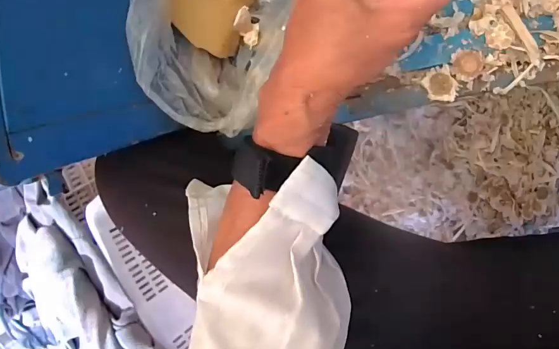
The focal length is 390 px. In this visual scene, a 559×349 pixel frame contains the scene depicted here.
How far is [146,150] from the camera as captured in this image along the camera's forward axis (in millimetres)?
323

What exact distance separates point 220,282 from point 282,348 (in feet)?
0.168

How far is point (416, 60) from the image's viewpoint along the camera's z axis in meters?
0.288

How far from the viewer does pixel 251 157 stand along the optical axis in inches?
8.05

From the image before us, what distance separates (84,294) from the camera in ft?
2.292

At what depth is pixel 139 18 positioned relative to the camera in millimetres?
275

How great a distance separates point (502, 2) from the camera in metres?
0.239

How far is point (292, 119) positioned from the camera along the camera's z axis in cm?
20.1

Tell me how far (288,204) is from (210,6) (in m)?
0.205

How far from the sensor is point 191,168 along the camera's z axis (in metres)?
0.318

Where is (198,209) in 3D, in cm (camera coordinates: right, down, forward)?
(-5.5, 2.3, 25.6)

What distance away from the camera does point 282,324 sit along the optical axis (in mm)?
208

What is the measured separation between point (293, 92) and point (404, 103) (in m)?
0.136

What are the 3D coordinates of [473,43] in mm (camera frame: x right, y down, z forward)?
(146, -102, 260)

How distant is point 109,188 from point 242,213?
0.180m

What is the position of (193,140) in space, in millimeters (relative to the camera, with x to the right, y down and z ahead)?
(-74, -27, 324)
